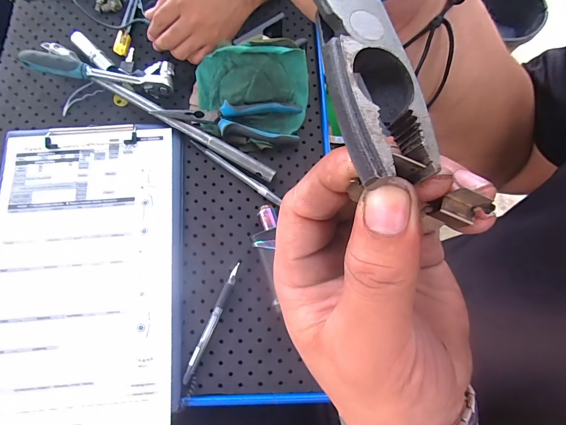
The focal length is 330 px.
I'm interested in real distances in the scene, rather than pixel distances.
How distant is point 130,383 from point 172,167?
25.2 centimetres

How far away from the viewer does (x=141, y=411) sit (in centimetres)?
32.6

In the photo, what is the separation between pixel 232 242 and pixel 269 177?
93mm

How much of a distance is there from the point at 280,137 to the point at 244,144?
5.0 centimetres

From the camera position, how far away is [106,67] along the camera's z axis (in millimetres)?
447

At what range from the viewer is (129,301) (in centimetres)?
36.3

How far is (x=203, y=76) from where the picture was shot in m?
0.434

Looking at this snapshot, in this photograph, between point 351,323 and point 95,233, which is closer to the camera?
point 351,323

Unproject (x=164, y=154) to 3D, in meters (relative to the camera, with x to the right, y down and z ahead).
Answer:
(-0.156, -0.075, 0.420)

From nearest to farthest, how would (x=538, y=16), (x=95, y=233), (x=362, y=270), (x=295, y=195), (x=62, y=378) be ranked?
(x=362, y=270)
(x=295, y=195)
(x=62, y=378)
(x=95, y=233)
(x=538, y=16)

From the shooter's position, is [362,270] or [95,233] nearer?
[362,270]

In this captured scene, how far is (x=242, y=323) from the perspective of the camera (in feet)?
1.221

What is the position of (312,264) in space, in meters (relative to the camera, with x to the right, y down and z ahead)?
(0.011, 0.021, 0.130)

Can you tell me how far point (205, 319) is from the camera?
37.0cm

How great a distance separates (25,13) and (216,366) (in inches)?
23.07

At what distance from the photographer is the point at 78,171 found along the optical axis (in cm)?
40.7

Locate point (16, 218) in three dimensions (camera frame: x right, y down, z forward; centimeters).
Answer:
(-32.4, 0.7, 38.2)

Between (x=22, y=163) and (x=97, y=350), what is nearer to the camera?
(x=97, y=350)

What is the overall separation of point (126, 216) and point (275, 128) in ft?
0.730

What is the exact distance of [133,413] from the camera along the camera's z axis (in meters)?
0.325

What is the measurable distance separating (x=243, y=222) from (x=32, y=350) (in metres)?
0.268

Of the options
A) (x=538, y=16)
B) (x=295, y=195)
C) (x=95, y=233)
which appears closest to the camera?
(x=295, y=195)

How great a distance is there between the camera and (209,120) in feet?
1.373
